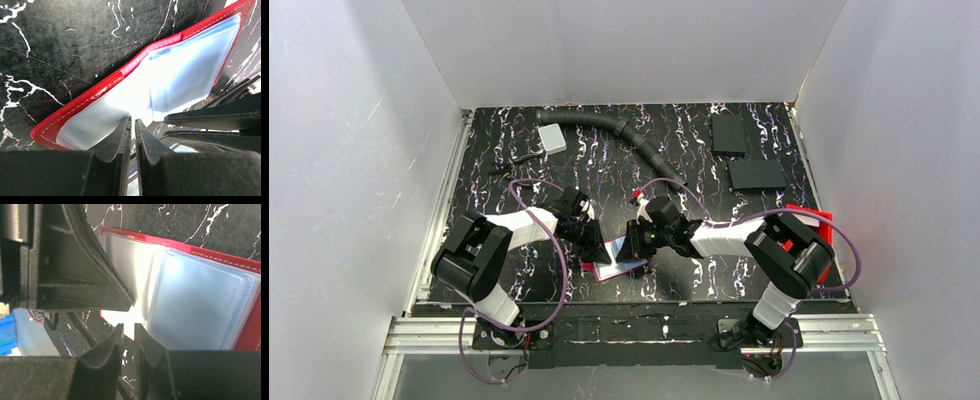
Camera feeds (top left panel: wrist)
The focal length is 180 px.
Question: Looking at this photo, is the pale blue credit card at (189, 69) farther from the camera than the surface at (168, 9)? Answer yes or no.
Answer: yes

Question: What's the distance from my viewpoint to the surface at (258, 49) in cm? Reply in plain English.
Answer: Its depth is about 27.8 cm.

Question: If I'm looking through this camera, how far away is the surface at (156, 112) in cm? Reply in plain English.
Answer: 16.3 cm, roughly.

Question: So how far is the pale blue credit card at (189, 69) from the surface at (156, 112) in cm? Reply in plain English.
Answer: Straight line: 5.0 cm.

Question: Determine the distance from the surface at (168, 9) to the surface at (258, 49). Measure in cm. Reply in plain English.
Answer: I get 26.3 cm.

